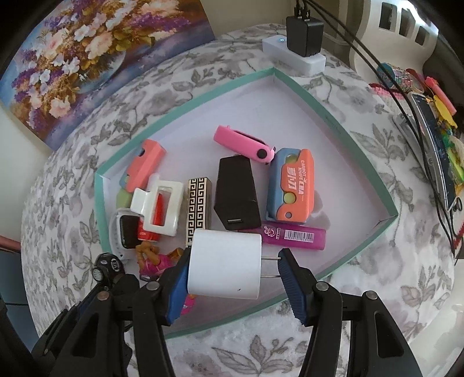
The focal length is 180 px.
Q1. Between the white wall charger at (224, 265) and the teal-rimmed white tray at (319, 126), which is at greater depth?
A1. the teal-rimmed white tray

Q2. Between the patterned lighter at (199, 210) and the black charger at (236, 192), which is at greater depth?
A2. the patterned lighter

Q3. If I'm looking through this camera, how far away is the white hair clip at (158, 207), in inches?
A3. 6.4 in

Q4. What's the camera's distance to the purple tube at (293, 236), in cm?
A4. 14.3 cm

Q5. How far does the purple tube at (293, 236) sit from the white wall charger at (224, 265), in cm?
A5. 7.3 cm

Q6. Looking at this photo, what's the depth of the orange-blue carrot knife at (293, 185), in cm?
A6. 14.4 cm

